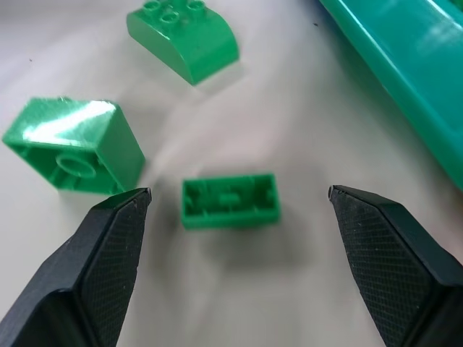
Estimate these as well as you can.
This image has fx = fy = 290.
Operator: open gripper how much for the small green brick at (230, 200)?
Robot: Roughly 0.018 m.
Operator: In the real world, how long is the small green brick at (230, 200)?
Robot: Roughly 0.033 m.
